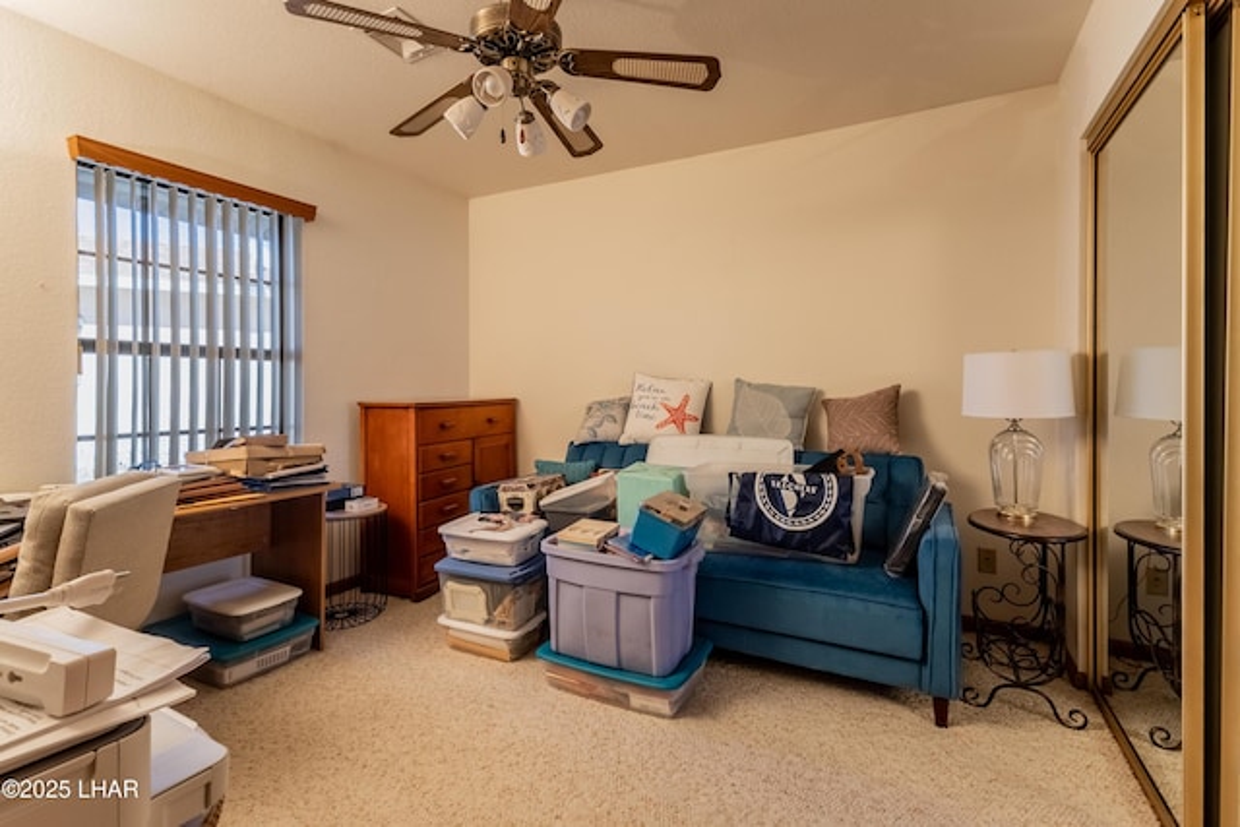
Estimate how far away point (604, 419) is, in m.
3.393
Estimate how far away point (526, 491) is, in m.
2.723
